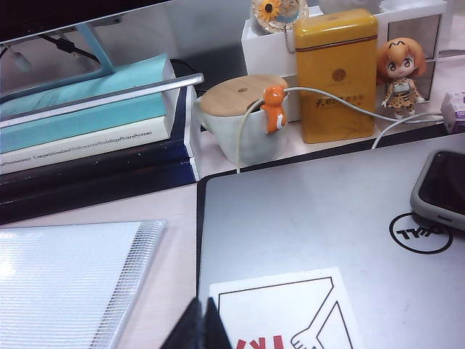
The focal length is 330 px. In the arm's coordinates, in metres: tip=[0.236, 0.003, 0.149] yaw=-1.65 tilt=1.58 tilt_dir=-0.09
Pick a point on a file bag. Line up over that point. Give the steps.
File bag: pixel (65, 287)
Where the gripper would land: below the picture
Gap right in the picture ≈ -0.174 m
Gap up in the picture ≈ 0.135 m
Picture right, in the arm's axes = (cos(yaw), sin(yaw)) = (cos(-1.65), sin(-1.65)) = (-0.079, -0.997)
Picture up, in the arm's axes = (-sin(yaw), cos(yaw)) = (0.997, -0.079)
Move = gap right × picture right + gap up × picture up = -0.174 × (-0.079, -0.997) + 0.135 × (0.997, -0.079) = (0.148, 0.163) m
New position = tip + move = (0.236, 0.003) + (0.148, 0.163) = (0.384, 0.166) m
Length of the move = √(0.148² + 0.163²) = 0.220 m
Lined up before moving (within 0.02 m)? 0.220 ≥ 0.02, so no
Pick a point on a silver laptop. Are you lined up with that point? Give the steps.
Silver laptop: pixel (320, 218)
Where the gripper would land: below the picture
Gap right in the picture ≈ 0.053 m
Gap up in the picture ≈ 0.149 m
Picture right, in the arm's axes = (cos(yaw), sin(yaw)) = (cos(-1.65), sin(-1.65)) = (-0.079, -0.997)
Picture up, in the arm's axes = (-sin(yaw), cos(yaw)) = (0.997, -0.079)
Move = gap right × picture right + gap up × picture up = 0.053 × (-0.079, -0.997) + 0.149 × (0.997, -0.079) = (0.144, -0.065) m
New position = tip + move = (0.236, 0.003) + (0.144, -0.065) = (0.380, -0.062) m
Length of the move = √(0.144² + (-0.065)²) = 0.158 m
Lined up (within 0.02 m)? 0.158 ≥ 0.02, so no
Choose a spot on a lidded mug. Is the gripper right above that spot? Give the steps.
Lidded mug: pixel (239, 118)
Where the gripper would land: below the picture
Gap right in the picture ≈ -0.003 m
Gap up in the picture ≈ 0.265 m
Picture right, in the arm's axes = (cos(yaw), sin(yaw)) = (cos(-1.65), sin(-1.65)) = (-0.079, -0.997)
Picture up, in the arm's axes = (-sin(yaw), cos(yaw)) = (0.997, -0.079)
Move = gap right × picture right + gap up × picture up = -0.003 × (-0.079, -0.997) + 0.265 × (0.997, -0.079) = (0.264, -0.018) m
New position = tip + move = (0.236, 0.003) + (0.264, -0.018) = (0.500, -0.015) m
Length of the move = √(0.264² + (-0.018)²) = 0.265 m
Lined up (within 0.02 m)? 0.265 ≥ 0.02, so no
